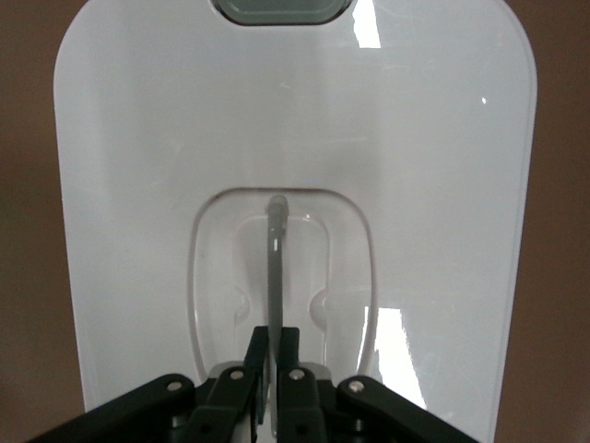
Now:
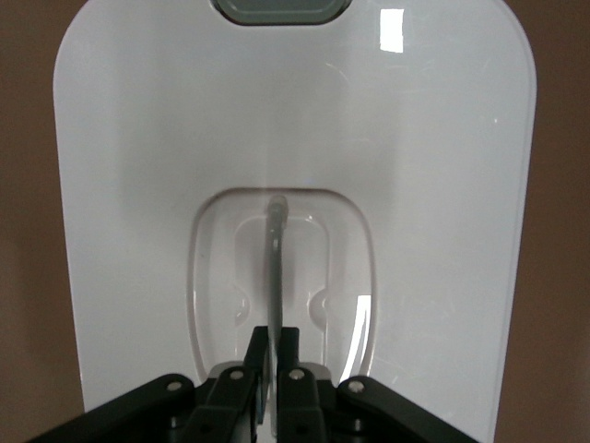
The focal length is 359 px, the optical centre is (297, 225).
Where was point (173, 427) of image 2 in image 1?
on the gripper
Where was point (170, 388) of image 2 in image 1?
on the gripper
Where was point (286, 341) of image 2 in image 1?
on the gripper
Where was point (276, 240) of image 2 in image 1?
moved
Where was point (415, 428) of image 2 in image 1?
on the gripper
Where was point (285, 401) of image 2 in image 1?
on the gripper
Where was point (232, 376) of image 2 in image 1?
on the gripper
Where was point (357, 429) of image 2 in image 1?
on the gripper
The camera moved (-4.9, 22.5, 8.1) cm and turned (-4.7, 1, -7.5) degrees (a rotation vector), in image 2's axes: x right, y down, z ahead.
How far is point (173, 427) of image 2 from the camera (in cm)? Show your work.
Same point in image 1: it moves with the camera, so can't triangulate
Depth by eye: about 10.8 cm
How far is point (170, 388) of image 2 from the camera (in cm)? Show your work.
Same point in image 1: it moves with the camera, so can't triangulate
Depth by eye: about 10.9 cm
